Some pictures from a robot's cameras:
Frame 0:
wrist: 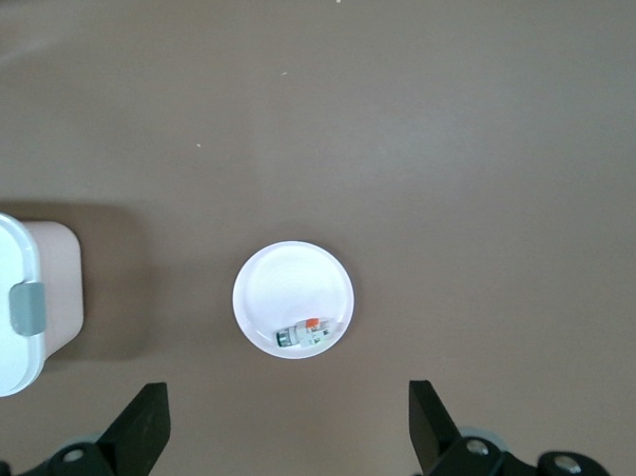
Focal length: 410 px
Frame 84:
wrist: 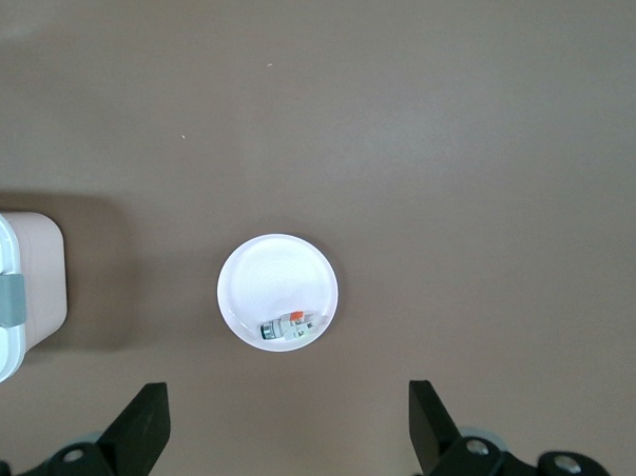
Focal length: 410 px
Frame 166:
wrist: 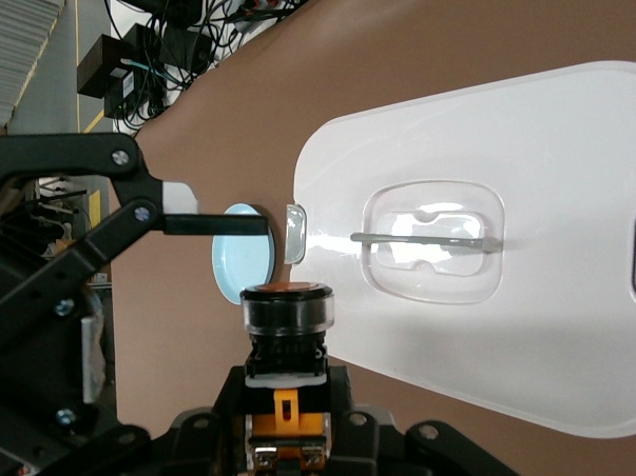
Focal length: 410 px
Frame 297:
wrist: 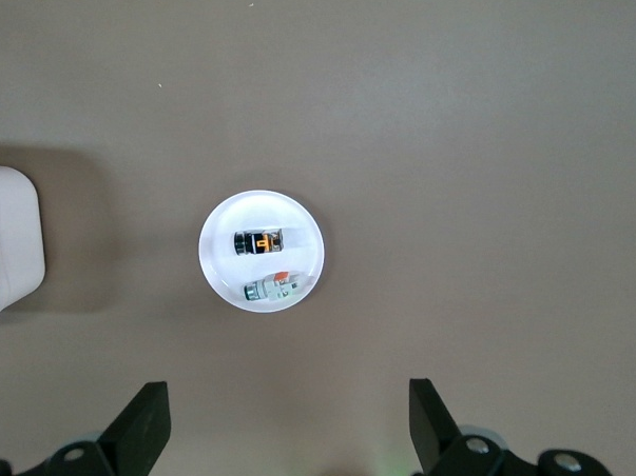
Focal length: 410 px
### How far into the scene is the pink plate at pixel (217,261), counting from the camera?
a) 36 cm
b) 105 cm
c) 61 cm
c) 61 cm

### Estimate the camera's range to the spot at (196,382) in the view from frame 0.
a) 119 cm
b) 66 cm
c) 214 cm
b) 66 cm

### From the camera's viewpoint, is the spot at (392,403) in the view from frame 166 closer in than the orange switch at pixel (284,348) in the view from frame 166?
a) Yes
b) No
b) No

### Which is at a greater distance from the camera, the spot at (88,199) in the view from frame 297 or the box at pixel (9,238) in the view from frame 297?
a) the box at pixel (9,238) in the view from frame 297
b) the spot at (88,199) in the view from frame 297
b) the spot at (88,199) in the view from frame 297

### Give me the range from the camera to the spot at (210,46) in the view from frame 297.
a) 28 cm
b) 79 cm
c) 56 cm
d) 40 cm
c) 56 cm

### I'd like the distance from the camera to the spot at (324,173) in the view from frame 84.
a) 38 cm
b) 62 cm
b) 62 cm

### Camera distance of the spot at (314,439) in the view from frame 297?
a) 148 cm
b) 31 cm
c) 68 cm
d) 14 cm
c) 68 cm

